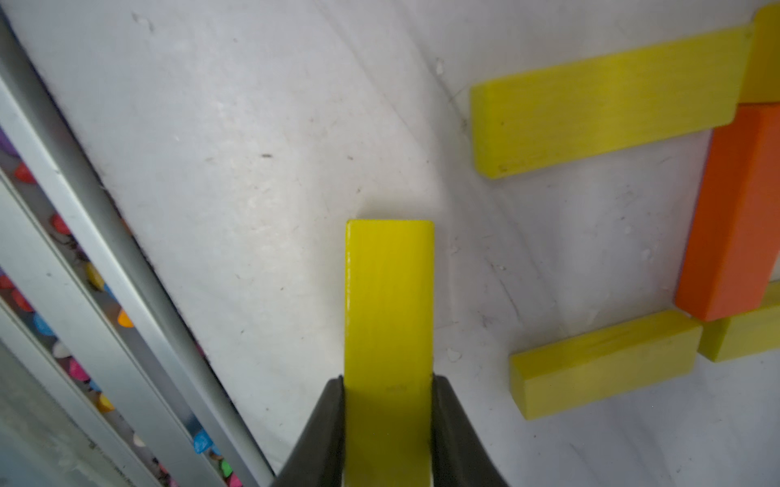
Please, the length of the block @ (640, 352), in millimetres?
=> 93
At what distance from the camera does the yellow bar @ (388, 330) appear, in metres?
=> 0.084
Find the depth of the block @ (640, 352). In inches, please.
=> 5.2
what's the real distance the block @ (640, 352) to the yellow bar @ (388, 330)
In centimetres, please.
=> 13.2
